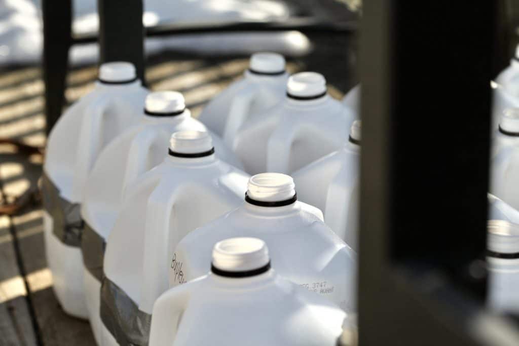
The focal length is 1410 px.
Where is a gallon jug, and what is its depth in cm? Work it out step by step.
Pixel: (74, 170)
Endpoints: (60, 303), (112, 62)
Size in the image = sqrt((112 - 60)**2 + (303 - 62)**2) = 247 px
Actual size ~ 24.0 cm
Distance = focal length * actual size / size in the image = 1410 * 24.0 / 247 = 137.0 cm
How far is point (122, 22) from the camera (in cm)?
151.8
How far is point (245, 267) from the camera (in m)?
0.905
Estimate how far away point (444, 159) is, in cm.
69.7
